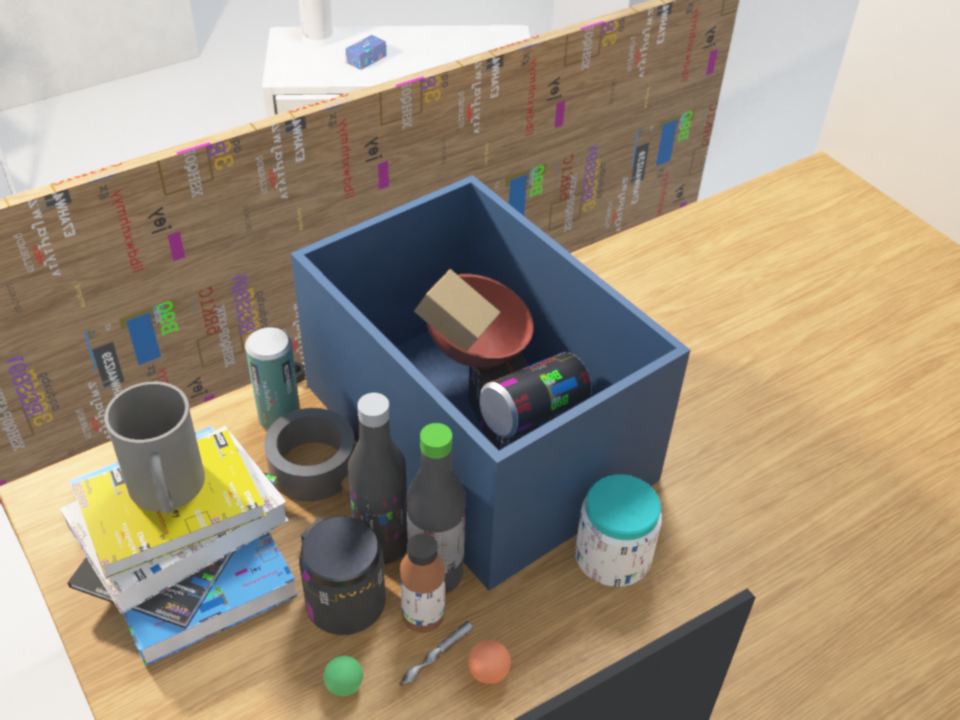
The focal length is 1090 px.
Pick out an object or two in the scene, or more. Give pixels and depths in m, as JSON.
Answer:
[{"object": "bottle", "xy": [422, 585], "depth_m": 1.085}, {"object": "book", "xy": [184, 526], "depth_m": 1.118}]

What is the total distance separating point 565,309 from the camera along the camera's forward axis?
1.292 m

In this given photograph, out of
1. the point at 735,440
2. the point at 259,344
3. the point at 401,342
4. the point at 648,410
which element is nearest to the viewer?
the point at 648,410

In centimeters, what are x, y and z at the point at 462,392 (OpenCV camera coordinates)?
(-2.2, 4.2, 139.0)

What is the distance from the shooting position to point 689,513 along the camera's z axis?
4.163 feet

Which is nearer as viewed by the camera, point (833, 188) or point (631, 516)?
point (631, 516)

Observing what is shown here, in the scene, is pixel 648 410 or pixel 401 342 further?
pixel 401 342

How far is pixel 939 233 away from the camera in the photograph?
165.5cm

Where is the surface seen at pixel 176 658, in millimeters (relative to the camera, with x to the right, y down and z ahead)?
(-312, 307, 1120)

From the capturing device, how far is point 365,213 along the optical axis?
5.530 feet

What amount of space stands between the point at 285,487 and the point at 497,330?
1.056 feet

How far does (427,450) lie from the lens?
1.035 m

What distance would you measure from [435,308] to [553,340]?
0.180 meters

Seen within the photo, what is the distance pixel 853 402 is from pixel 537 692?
589 millimetres

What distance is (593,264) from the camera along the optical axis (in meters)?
1.580

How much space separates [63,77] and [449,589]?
2.586 m

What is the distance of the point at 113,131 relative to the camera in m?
3.111

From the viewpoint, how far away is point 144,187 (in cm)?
143.6
